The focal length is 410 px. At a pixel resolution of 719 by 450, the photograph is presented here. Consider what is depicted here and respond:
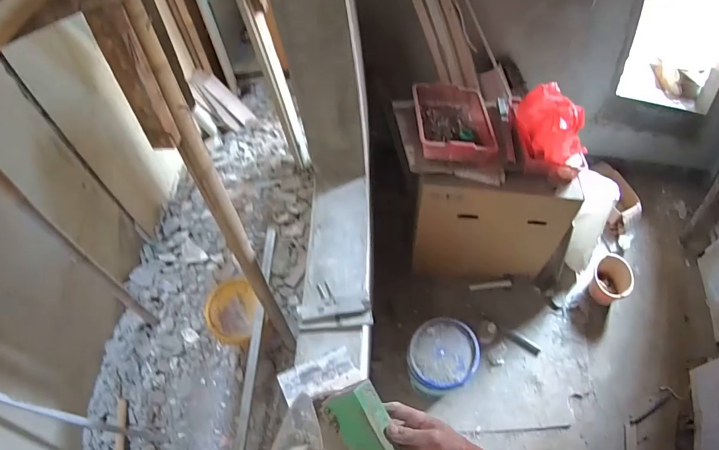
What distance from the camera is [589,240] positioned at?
5.892 feet

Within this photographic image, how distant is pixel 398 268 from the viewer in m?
2.106

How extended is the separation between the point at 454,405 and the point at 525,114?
4.243 feet

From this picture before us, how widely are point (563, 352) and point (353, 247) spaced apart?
54.13 inches

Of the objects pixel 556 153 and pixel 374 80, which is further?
pixel 374 80

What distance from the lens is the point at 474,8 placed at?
5.011 ft

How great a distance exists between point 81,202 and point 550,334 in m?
2.481

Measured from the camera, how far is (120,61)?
1.963 feet

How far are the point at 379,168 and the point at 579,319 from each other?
53.57 inches

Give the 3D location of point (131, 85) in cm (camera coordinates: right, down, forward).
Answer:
(-41.2, -27.6, 64.7)

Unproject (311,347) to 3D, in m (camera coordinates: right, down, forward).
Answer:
(-0.118, 0.316, 1.017)

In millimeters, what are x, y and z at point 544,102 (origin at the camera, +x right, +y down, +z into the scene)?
(703, -452, 1353)

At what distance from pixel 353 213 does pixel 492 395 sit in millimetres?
1173

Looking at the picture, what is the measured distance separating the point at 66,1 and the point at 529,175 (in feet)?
5.167

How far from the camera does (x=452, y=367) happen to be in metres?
1.543

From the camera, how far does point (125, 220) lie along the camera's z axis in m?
2.048

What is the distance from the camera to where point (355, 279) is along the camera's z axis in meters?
1.120

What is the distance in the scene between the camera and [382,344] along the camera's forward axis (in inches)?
75.86

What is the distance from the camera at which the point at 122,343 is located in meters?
1.810

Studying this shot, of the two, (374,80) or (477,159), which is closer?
(477,159)
